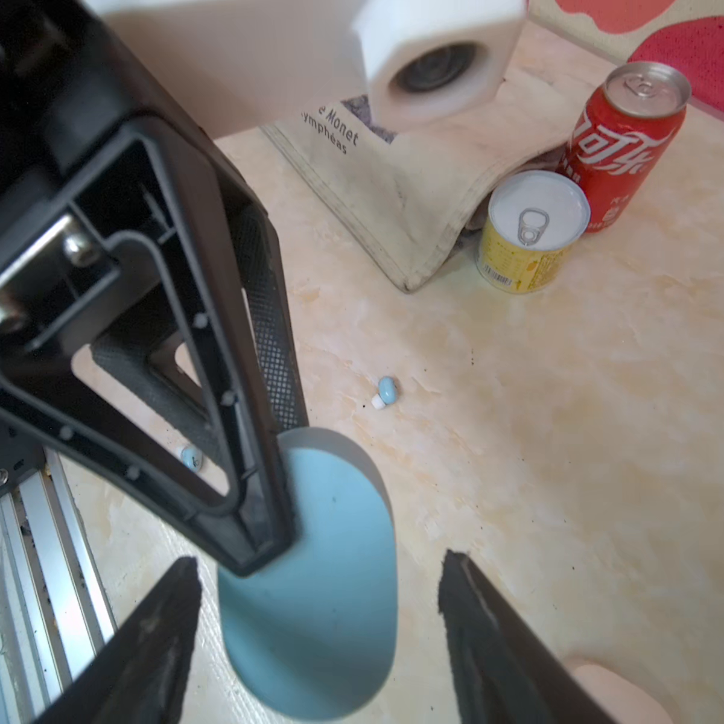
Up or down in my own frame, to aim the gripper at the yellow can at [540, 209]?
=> It's up.
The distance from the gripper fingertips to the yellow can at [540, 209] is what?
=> I estimate 329 mm.
